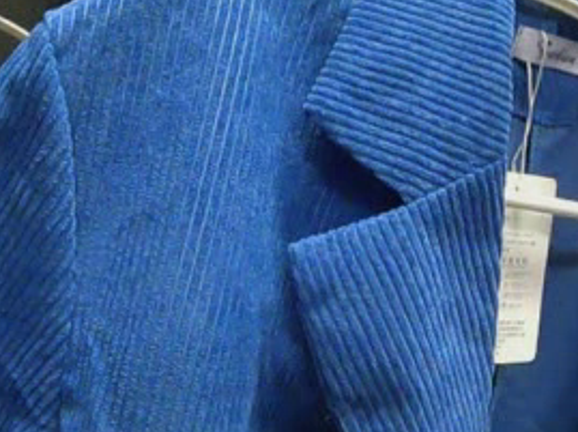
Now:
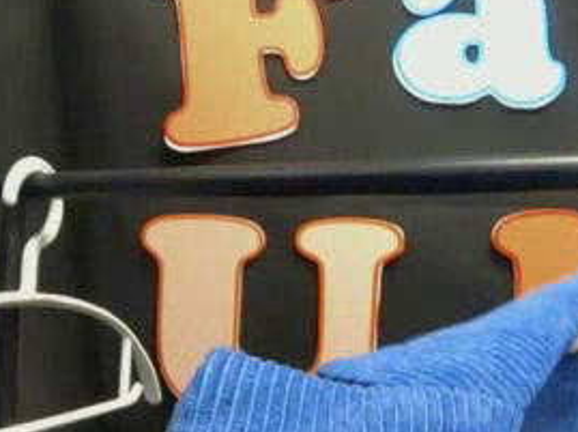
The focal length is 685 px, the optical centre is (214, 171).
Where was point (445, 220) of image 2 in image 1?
hidden
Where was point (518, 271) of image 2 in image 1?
hidden
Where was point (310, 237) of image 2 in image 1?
hidden
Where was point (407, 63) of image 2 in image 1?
out of view
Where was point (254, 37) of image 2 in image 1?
out of view
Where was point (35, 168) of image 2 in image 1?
out of view
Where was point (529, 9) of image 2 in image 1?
out of view
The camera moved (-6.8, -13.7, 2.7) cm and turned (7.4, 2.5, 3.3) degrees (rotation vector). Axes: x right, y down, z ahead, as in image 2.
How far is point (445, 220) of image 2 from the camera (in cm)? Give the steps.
In image 1: hidden, so can't triangulate
Depth ≈ 78.9 cm
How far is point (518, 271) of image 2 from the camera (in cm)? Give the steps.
In image 1: hidden, so can't triangulate
Depth ≈ 75.2 cm
